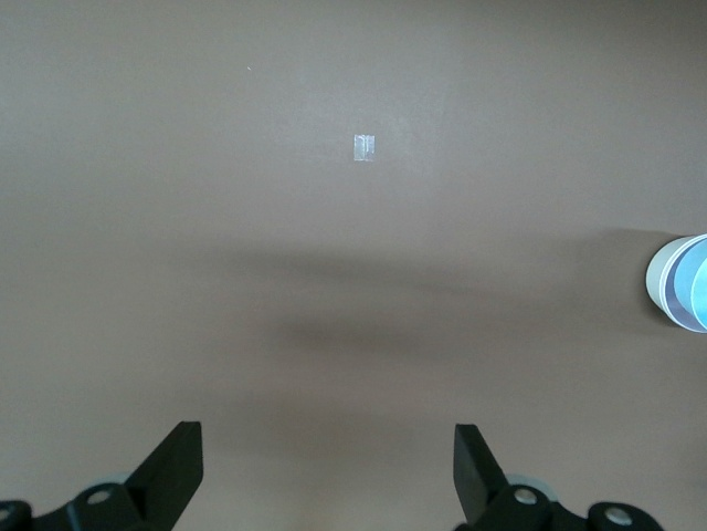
Input: Which lies at a shorter distance from the camera: point [50, 278] or point [665, 19]?
Output: Point [665, 19].
Input: What's the range from the camera to point [507, 37] (inches)?
Output: 19.1 in.
Input: How far is point [502, 59] from me, looking through this camera (inches)?
Output: 19.3 in.
Input: Point [149, 291] is how far from the camera (inches)?
Output: 21.9 in.
Input: I'd like the distance from the camera to point [507, 313]. In inches, please.
Output: 21.9 in.
